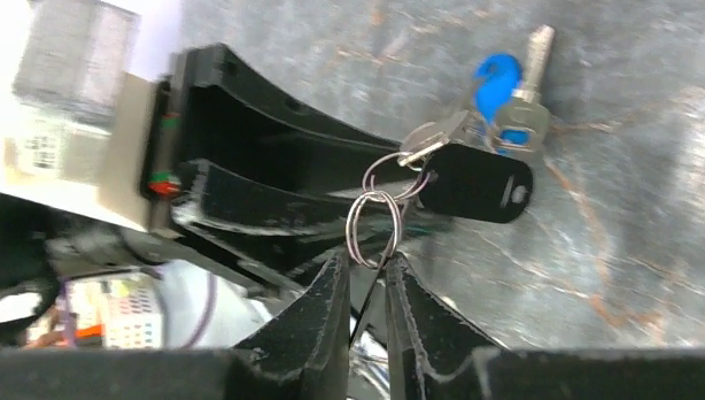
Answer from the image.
Is the distance from the camera to point (188, 266) greater than the distance to point (311, 36)?
[A] Yes [B] No

[A]

Please compute the straight-line distance between point (109, 231) and point (311, 36).
[A] 46 centimetres [B] 22 centimetres [C] 98 centimetres

[B]

Of point (109, 231) and point (122, 14), is the latter farther from the camera?
[A] No [B] Yes

[A]

